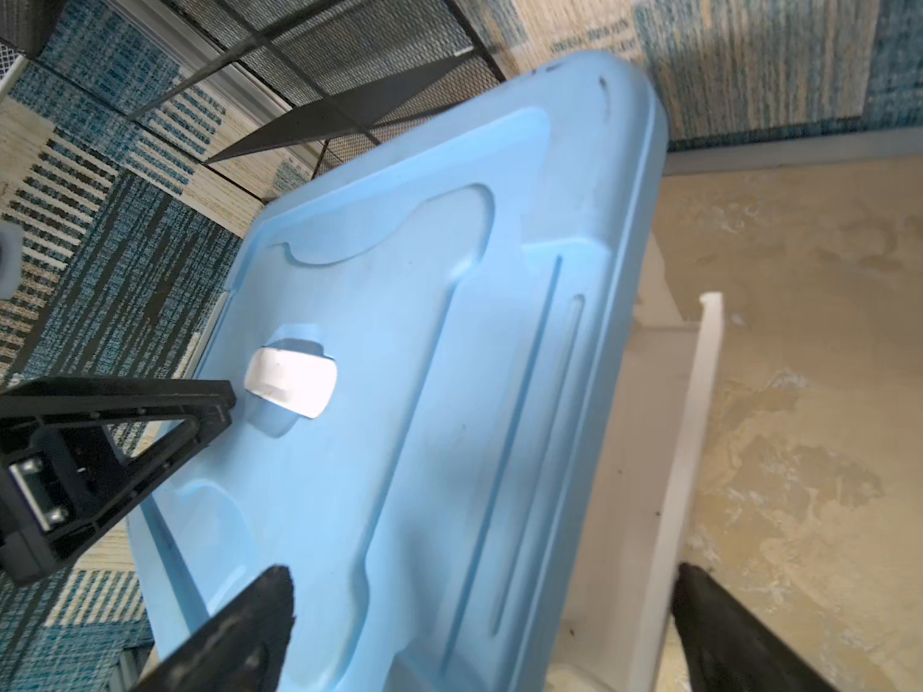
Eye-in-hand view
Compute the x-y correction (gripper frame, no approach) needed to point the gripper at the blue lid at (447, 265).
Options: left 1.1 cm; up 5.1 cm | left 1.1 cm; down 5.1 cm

left 1.1 cm; up 5.1 cm

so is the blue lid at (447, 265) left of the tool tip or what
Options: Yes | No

Yes

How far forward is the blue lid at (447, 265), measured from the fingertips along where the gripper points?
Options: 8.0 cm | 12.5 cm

8.0 cm

